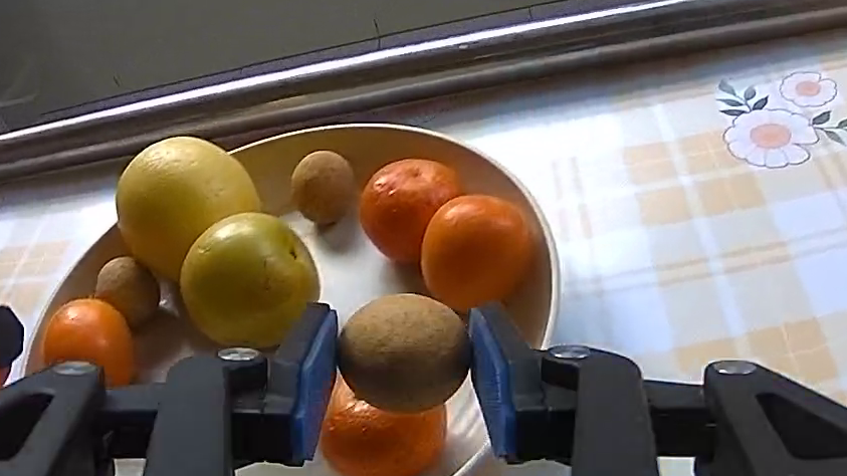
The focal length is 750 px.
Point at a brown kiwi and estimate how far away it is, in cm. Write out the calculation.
Pixel: (404, 350)
Opposite edges: (339, 353), (468, 353)
Size in the image = 468 - 339 = 129 px
Actual size ≈ 2.2 cm
Distance from the camera = focal length * actual size / size in the image = 750 * 2.2 / 129 = 12.8 cm
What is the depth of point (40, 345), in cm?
25.2
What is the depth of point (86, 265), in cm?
28.7
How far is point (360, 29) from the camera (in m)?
1.460
